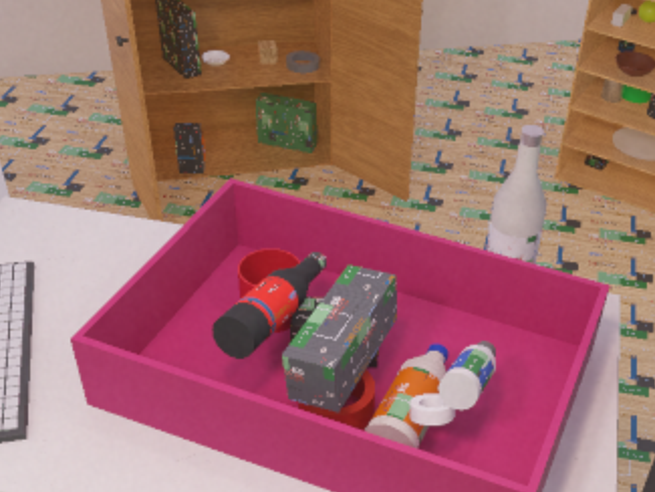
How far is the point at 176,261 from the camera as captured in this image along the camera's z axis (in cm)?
134.4

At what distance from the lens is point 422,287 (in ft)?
4.581

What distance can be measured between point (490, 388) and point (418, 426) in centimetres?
17.4

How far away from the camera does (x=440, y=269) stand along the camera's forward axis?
53.57 inches

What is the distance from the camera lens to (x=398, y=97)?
2.902m

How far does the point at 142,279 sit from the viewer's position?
1270 millimetres

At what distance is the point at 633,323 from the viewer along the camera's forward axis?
2.612 metres

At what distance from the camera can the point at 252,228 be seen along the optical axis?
4.866 ft

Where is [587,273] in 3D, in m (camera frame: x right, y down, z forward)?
(0.807, 0.082, 2.797)

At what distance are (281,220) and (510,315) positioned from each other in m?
0.384

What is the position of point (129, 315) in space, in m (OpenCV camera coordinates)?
(-0.264, 0.095, 1.265)

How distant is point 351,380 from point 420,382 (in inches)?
3.88

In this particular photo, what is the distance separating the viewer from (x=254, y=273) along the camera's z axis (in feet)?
4.539

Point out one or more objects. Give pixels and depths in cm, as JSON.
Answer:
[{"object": "box", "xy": [341, 337], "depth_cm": 111.6}, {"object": "bottle", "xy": [468, 376], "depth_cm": 107.8}]
